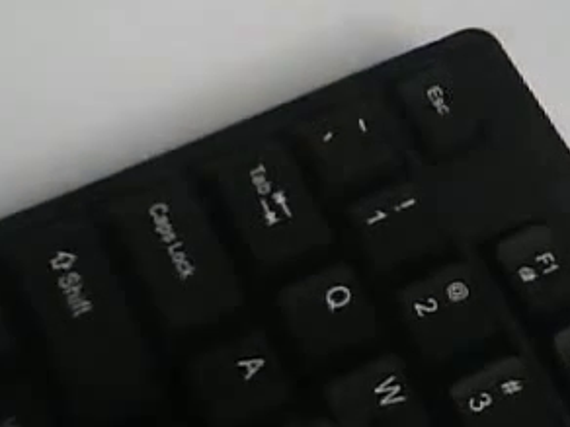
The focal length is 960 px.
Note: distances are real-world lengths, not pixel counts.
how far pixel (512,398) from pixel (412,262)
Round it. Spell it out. Three centimetres
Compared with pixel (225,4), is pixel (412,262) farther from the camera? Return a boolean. False
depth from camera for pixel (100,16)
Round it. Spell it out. Twenty-two centimetres
